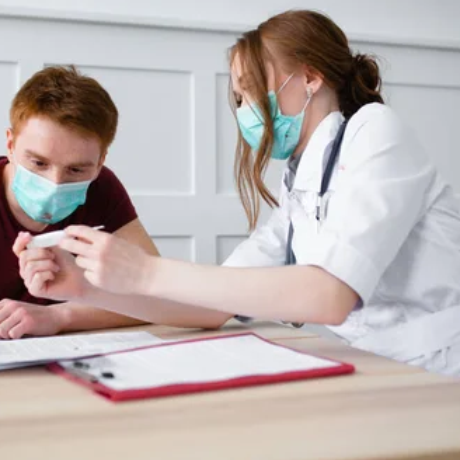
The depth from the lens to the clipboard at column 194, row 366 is 1292 millimeters.
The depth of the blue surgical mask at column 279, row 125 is 1740 millimeters.
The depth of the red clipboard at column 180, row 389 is 1196 millimeters.
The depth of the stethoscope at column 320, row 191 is 1646 millimeters.
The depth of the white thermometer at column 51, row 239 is 1472 millimeters.
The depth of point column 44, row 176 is 1734 millimeters.
